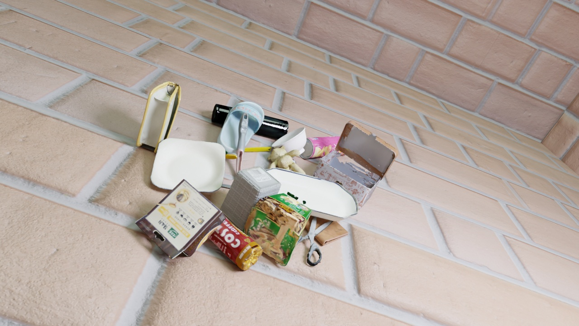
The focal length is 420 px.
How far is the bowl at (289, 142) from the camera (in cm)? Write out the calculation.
Opposite edges: (272, 143), (305, 143)
True size parallel to the image plane ≈ 10.5 cm
Apparent size = 305 - 272 = 33 px
Depth = focal length · true size / apparent size = 420 · 10.5 / 33 = 133.6 cm
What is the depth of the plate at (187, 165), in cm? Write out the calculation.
Opposite edges: (152, 165), (225, 165)
True size parallel to the image plane ≈ 17.1 cm
Apparent size = 225 - 152 = 73 px
Depth = focal length · true size / apparent size = 420 · 17.1 / 73 = 98.4 cm
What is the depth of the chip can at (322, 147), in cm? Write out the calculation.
Opposite edges: (300, 156), (339, 136)
True size parallel to the image plane ≈ 14.8 cm
Apparent size = √((339 - 300)² + (156 - 136)²) = 44 px
Depth = focal length · true size / apparent size = 420 · 14.8 / 44 = 141.3 cm
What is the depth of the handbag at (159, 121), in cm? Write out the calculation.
Opposite edges: (169, 81), (150, 150)
True size parallel to the image plane ≈ 18.4 cm
Apparent size = √((169 - 150)² + (150 - 81)²) = 72 px
Depth = focal length · true size / apparent size = 420 · 18.4 / 72 = 107.3 cm
